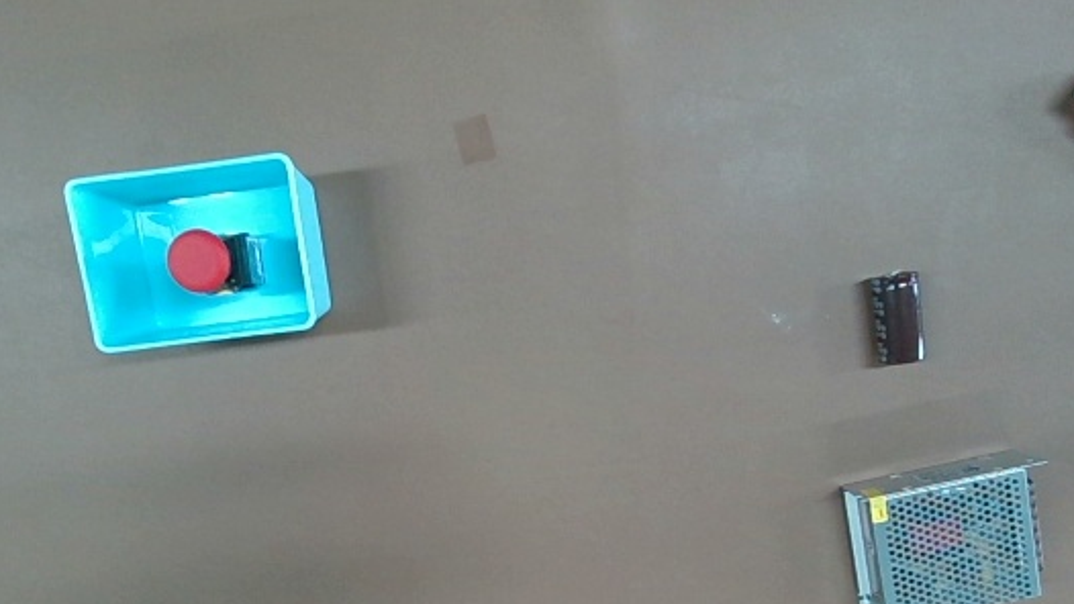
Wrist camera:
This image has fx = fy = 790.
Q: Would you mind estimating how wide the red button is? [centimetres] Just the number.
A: 3.9
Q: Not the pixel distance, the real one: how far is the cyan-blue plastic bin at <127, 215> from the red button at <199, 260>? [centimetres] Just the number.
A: 9.9
